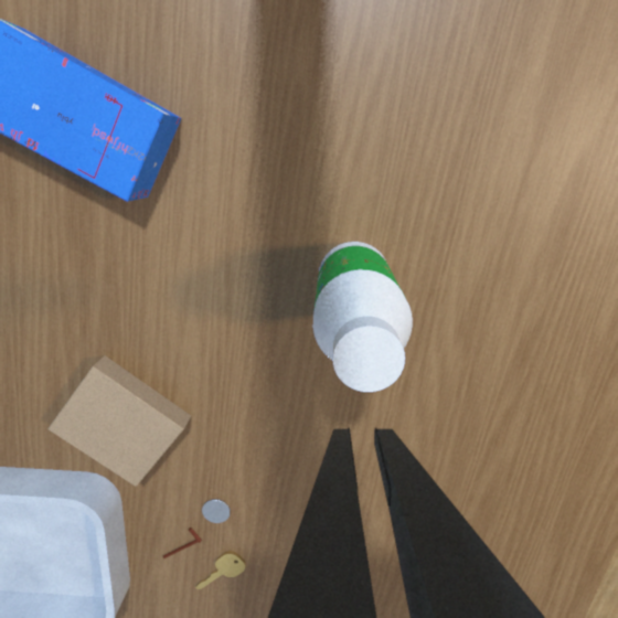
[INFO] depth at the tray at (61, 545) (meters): 0.418
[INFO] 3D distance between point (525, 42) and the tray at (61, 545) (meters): 0.527
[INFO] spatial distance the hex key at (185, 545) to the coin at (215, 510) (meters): 0.047
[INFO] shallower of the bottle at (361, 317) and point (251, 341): bottle at (361, 317)
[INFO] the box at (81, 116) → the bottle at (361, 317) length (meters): 0.206
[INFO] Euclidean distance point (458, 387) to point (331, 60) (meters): 0.244
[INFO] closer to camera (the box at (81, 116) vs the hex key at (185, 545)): box
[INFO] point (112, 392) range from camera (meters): 0.348
